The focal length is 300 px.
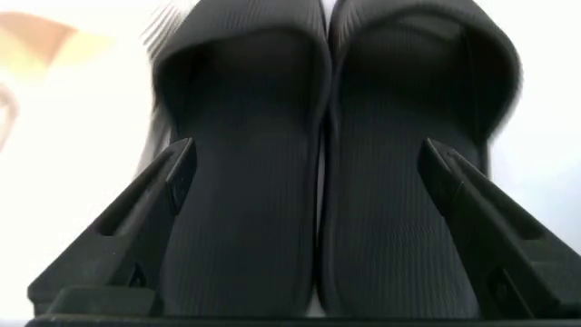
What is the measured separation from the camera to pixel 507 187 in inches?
8.27

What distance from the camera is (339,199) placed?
0.192 meters

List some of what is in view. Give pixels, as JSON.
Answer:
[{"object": "black slippers", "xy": [244, 200]}]
